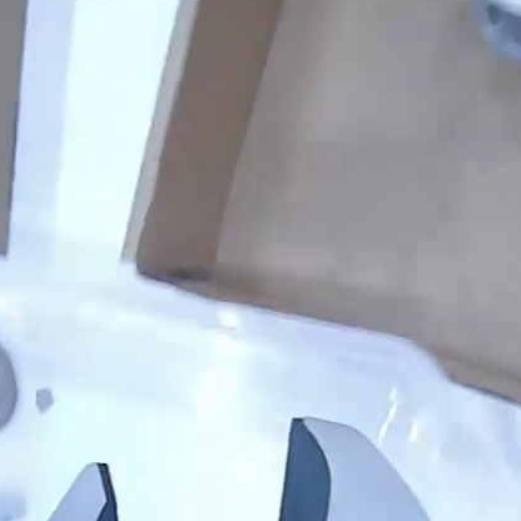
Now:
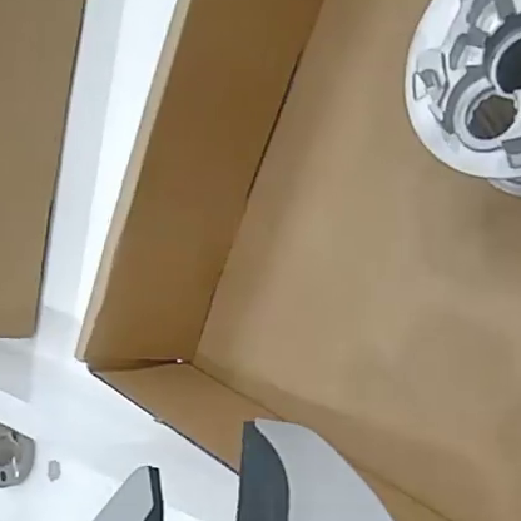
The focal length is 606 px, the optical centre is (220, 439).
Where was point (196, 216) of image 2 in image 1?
[227, 86]
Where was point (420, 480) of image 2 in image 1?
[467, 328]
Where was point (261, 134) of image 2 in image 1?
[276, 9]
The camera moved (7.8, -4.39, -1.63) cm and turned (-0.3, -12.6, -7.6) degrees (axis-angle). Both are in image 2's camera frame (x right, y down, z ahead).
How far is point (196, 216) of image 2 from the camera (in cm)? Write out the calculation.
Same point in image 1: (227, 86)
Lens distortion: too large to triangulate
Depth ≈ 23.0 cm
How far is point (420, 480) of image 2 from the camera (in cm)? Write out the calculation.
Same point in image 1: (467, 328)
Lens distortion: small
With the camera's turn undone = (467, 328) rotated by (0.3, 12.6, 7.6) degrees = (656, 358)
Disparity in x = 656 - 420 = 236 px
Pixels from centre = 656 - 220 = 436 px
Depth = (focal length × move right - pixels from centre × move ahead) / disparity = (606 × 7.8 - 436 × (-1.63)) / 236 = (4726.8 - (-710.68)) / 236 = 5437.48 / 236 = 23.0 cm
